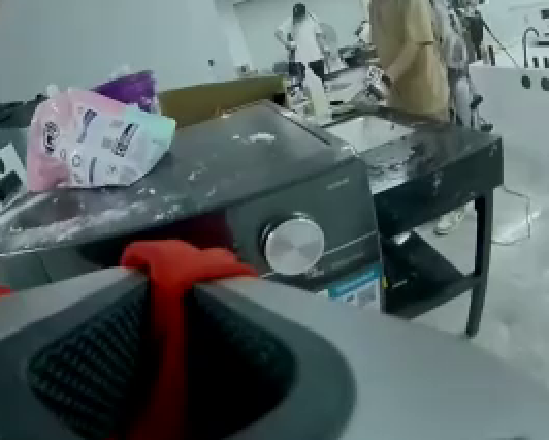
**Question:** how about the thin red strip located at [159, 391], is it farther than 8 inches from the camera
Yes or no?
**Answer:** No

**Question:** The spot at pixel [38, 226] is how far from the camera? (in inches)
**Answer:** 13.7 inches

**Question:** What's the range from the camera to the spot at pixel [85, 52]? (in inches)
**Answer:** 48.7 inches

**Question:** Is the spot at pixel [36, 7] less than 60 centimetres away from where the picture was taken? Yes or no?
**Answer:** No

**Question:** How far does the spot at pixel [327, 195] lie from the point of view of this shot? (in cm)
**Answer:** 33.9 centimetres

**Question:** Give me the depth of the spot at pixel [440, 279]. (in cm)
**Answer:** 117.6 centimetres

